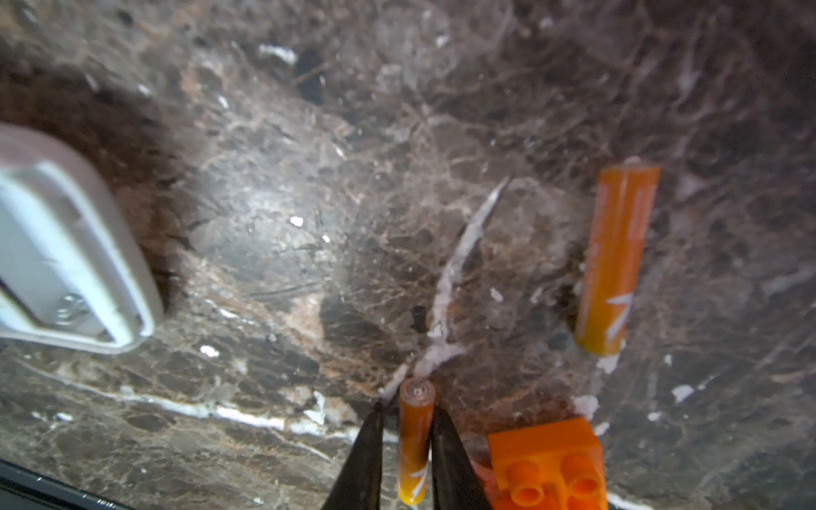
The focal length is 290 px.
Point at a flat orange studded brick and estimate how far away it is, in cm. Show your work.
Pixel: (547, 468)
Edge pixels: (492, 469), (603, 463)
Apparent size = √((603 - 492)² + (469 - 463)²) = 111 px
Physical size ≈ 3.2 cm
Depth = focal length · physical size / apparent size = 290 · 3.2 / 111 = 8.4 cm
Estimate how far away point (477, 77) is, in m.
0.060
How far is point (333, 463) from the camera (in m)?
0.106
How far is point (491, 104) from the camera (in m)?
0.062
